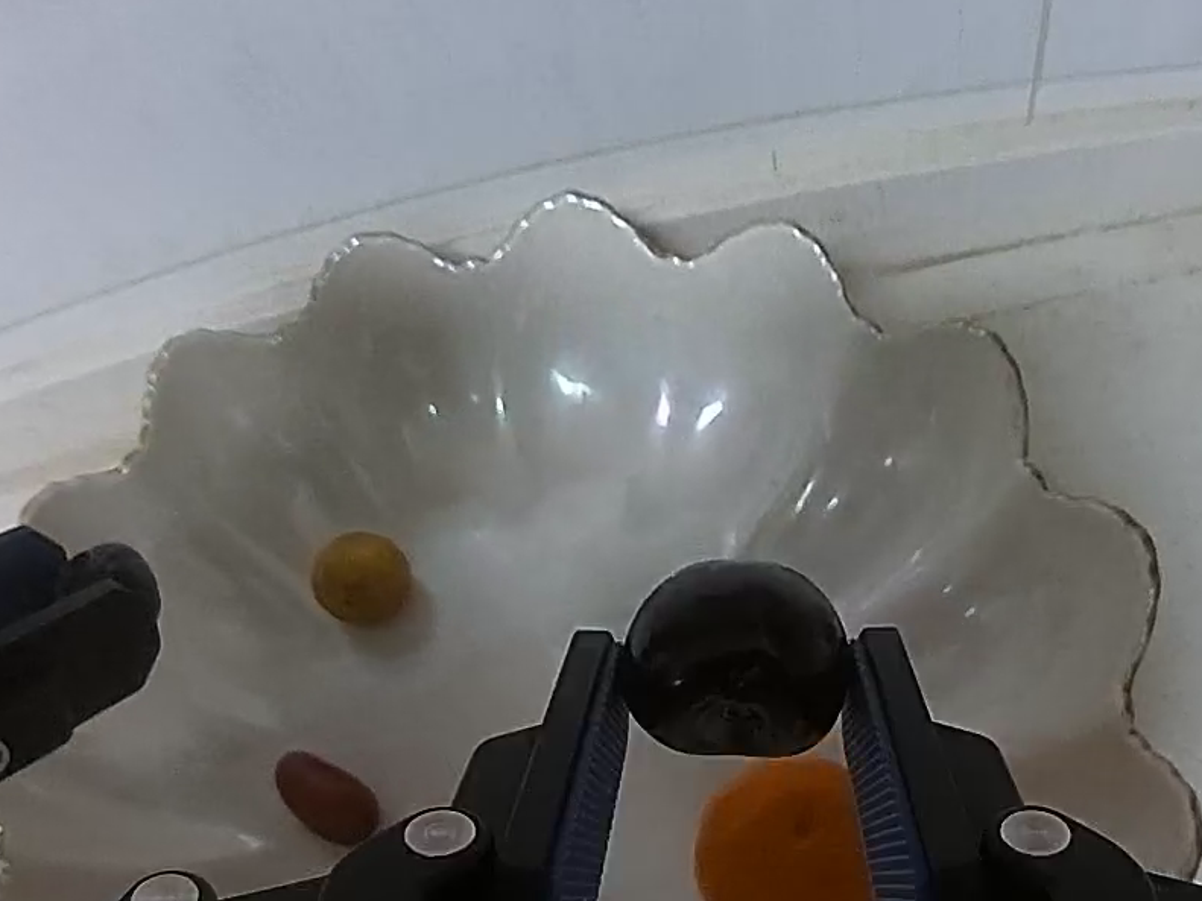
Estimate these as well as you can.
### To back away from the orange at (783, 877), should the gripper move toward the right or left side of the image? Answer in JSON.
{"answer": "left"}

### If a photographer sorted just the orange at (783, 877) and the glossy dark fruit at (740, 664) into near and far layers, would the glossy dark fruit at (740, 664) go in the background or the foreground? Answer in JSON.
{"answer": "the foreground"}

